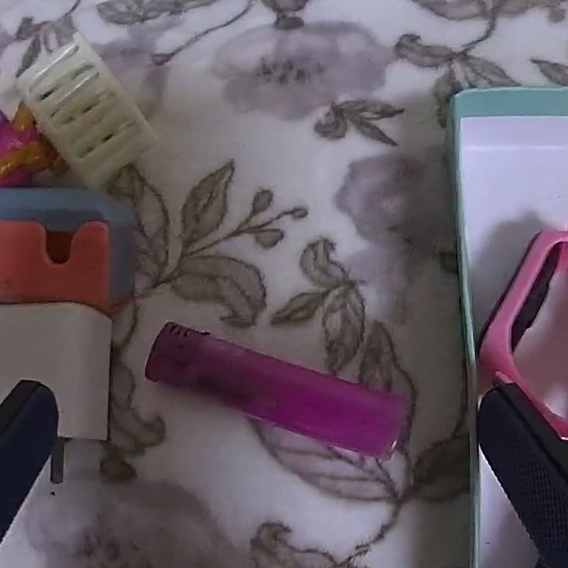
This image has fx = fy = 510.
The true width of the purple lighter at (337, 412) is two centimetres.
